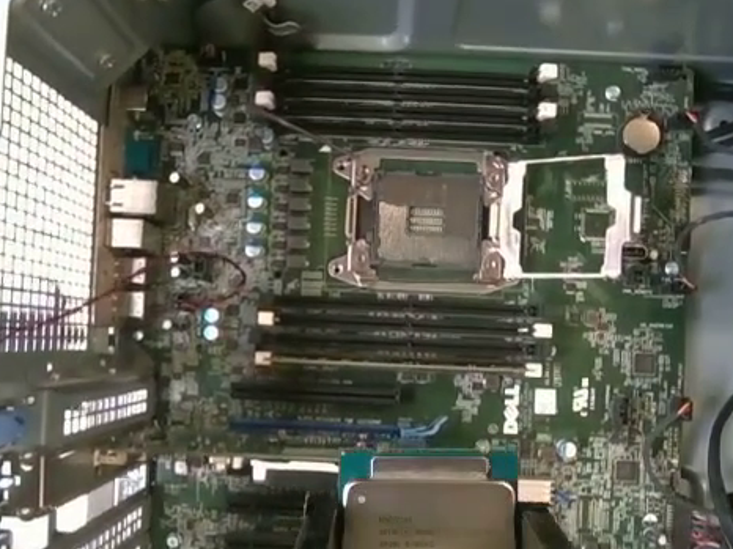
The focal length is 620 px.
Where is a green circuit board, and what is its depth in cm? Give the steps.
Location: (596, 375)
Edges: (161, 306), (683, 323)
Size in the image = √((683 - 161)² + (323 - 306)²) = 522 px
True size ≈ 28.3 cm
Depth = focal length · true size / size in the image = 620 · 28.3 / 522 = 33.6 cm
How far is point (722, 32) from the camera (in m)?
0.304
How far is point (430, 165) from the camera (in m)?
0.336
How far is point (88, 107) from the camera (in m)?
0.291
